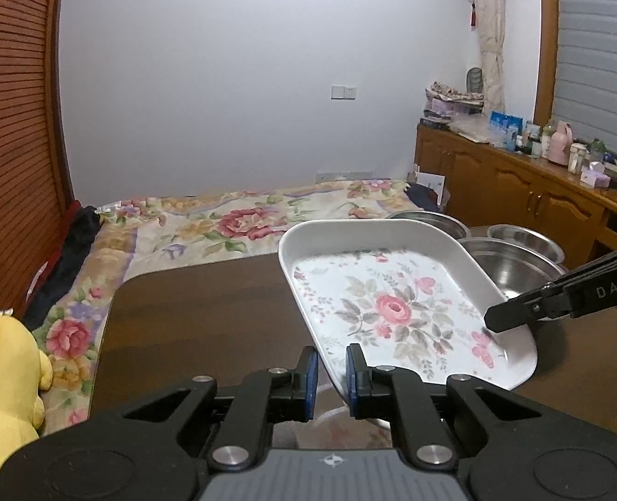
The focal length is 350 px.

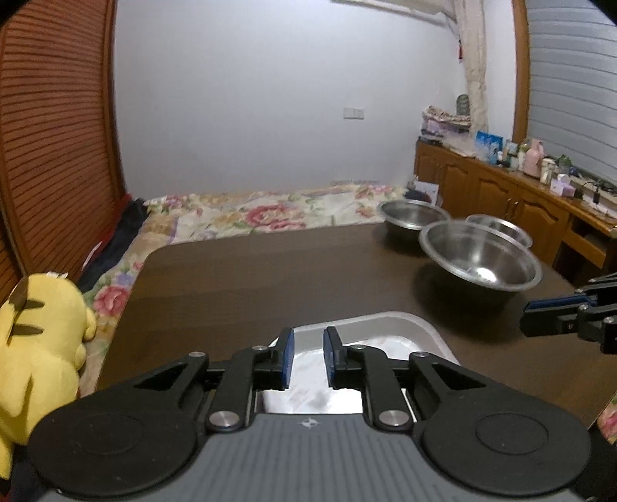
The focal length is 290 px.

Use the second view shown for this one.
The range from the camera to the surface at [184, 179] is 7 feet.
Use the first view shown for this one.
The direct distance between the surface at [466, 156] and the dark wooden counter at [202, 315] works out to 6 feet.
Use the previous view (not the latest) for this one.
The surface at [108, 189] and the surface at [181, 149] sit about 2 feet from each other.
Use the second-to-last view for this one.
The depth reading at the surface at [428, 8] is 6 feet.
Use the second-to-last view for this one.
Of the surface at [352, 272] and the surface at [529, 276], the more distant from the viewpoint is the surface at [529, 276].
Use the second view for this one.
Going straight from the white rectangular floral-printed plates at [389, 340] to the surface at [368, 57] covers 8 feet.
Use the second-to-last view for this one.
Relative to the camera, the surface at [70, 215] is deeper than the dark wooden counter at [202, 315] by 2 feet.
